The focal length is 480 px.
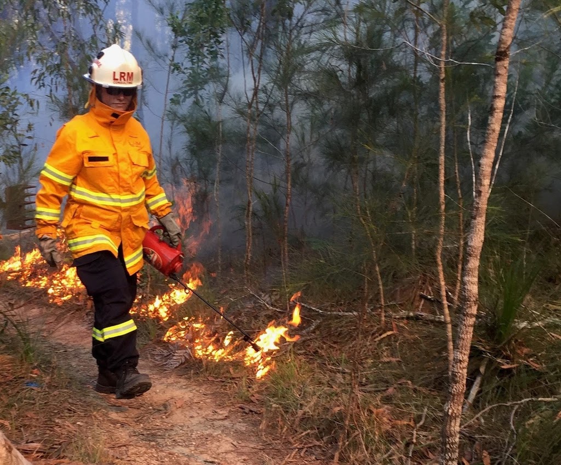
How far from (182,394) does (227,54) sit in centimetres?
454

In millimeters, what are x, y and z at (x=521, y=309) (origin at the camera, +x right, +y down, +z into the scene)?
(1489, 474, 2939)

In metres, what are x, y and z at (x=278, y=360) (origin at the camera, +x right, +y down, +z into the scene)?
(-0.02, 0.90, 3.35)

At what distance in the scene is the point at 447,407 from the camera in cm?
195

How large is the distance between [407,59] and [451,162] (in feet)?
3.57

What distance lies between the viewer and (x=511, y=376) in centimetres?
277

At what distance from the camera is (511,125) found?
5121 mm

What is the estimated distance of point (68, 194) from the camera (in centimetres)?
285

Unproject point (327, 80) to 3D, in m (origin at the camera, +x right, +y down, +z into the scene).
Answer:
(0.44, -1.41, 4.41)

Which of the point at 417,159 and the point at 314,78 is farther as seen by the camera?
the point at 314,78

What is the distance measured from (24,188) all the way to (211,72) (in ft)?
9.06

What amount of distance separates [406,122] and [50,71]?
4.66 meters

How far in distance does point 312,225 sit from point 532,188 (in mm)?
2760

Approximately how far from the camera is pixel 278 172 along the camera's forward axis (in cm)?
690

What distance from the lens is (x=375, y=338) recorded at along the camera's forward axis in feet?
11.7

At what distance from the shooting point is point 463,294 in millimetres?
1925

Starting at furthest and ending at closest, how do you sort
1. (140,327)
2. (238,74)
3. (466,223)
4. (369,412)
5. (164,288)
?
(238,74), (164,288), (140,327), (466,223), (369,412)

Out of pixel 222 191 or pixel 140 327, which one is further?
pixel 222 191

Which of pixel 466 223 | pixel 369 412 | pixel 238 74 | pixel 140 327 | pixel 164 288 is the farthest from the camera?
pixel 238 74

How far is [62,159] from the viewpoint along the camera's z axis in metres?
2.70

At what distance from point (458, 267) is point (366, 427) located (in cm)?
150

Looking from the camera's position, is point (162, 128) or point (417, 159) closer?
point (417, 159)

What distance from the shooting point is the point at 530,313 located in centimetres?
293
